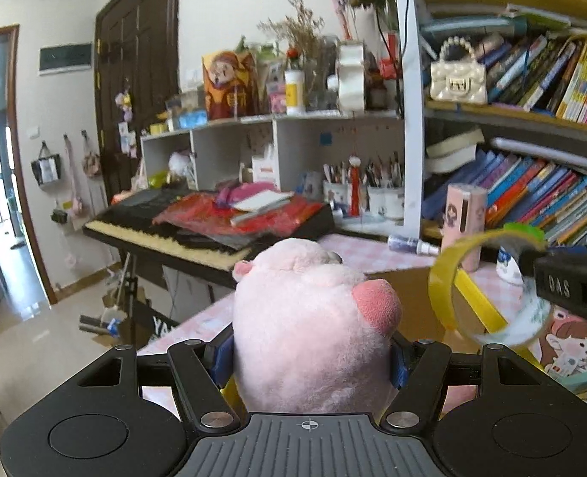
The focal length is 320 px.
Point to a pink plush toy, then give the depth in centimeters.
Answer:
(310, 323), 9.7 centimeters

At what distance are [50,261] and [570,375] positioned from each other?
8.945 feet

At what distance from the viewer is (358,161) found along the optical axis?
0.696 metres

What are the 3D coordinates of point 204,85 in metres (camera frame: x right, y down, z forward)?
(-0.287, -0.488, 0.905)

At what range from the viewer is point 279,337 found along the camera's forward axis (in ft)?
0.326

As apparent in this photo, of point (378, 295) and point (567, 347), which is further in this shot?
point (567, 347)

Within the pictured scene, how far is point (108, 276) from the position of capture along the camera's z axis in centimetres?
230.1

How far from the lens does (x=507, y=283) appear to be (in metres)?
0.493

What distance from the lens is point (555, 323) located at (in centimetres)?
36.2

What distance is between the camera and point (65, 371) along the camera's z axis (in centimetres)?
128.2

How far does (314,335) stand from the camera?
0.095m

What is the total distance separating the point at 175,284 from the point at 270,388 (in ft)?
4.714

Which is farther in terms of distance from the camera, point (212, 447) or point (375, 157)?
point (375, 157)

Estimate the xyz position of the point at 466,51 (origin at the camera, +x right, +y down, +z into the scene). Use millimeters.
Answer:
(351, -397, 505)

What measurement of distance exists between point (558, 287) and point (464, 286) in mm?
227

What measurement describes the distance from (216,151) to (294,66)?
44.8 centimetres

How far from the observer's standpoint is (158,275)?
6.256 feet

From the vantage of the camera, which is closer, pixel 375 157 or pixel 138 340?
pixel 375 157
